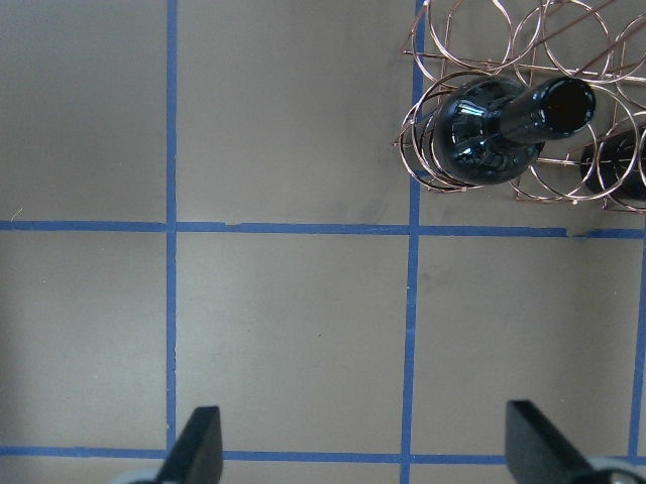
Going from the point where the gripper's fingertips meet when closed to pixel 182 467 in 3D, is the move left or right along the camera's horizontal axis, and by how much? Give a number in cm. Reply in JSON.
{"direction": "left", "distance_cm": 4.6}

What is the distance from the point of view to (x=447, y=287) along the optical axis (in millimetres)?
474

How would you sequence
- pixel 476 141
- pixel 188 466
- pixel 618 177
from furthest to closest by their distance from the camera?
pixel 618 177, pixel 476 141, pixel 188 466

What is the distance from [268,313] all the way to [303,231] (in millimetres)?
91

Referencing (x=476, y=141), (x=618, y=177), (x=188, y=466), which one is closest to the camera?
(x=188, y=466)

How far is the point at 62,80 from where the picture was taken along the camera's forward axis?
0.460m

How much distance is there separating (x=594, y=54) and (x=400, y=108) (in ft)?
0.645

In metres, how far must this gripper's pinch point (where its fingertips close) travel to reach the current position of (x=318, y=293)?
0.316

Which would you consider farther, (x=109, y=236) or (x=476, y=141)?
(x=109, y=236)

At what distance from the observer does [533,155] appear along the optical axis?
0.306 m

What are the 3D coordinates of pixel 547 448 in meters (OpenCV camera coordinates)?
(0.055, 0.053, 0.118)

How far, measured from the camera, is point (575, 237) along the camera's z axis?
0.469m

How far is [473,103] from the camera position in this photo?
300mm

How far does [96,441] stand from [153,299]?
16.4cm

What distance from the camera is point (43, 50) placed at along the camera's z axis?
0.458 m

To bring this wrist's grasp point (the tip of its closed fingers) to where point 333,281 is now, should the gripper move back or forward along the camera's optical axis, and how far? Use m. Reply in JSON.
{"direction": "forward", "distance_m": 0.314}

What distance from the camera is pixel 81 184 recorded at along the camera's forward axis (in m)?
0.468

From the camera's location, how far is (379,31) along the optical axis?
45.6 cm

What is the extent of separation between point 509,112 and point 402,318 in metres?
0.272

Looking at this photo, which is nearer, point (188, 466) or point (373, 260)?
point (188, 466)

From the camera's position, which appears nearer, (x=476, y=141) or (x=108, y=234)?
(x=476, y=141)

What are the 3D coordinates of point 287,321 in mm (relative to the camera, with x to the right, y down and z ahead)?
(-43, 84, 477)

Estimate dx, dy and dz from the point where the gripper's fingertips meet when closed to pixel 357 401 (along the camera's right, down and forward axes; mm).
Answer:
(19, 109, 323)

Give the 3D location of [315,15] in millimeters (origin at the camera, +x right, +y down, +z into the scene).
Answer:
(-13, -218, 455)

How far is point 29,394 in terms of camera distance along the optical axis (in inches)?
19.05

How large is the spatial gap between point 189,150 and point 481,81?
0.287 metres

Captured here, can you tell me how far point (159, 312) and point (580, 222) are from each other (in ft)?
1.430
